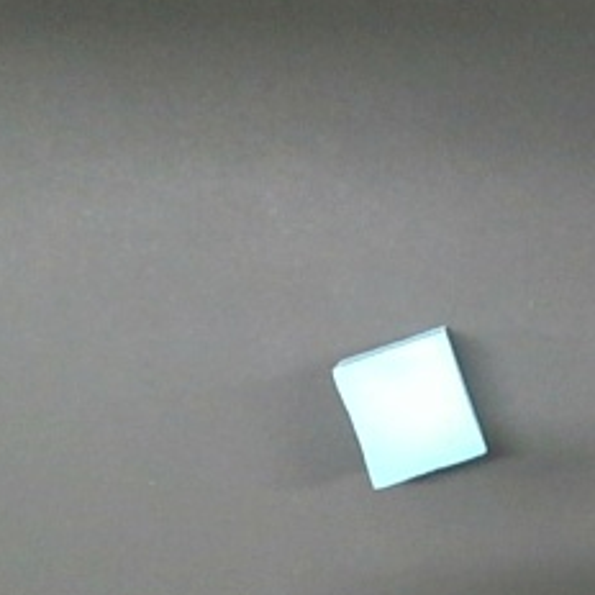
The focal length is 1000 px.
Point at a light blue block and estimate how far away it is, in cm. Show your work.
Pixel: (403, 396)
Opposite edges: (388, 347), (430, 471)
Apparent size = sqrt((430 - 388)^2 + (471 - 347)^2) = 131 px
Real size ≈ 6.3 cm
Depth = focal length * real size / apparent size = 1000 * 6.3 / 131 = 48.1 cm
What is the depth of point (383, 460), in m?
0.48
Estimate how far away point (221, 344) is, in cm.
52.6
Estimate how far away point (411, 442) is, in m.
0.48
